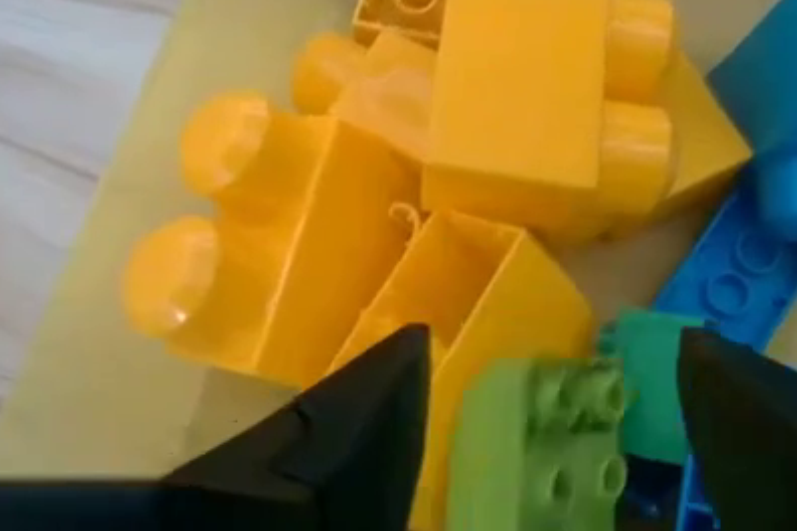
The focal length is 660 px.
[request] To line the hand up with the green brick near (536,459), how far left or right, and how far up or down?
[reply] 0.3 centimeters left; 2.6 centimeters down.
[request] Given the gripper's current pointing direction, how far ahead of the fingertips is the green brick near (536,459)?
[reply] 0.6 centimeters.
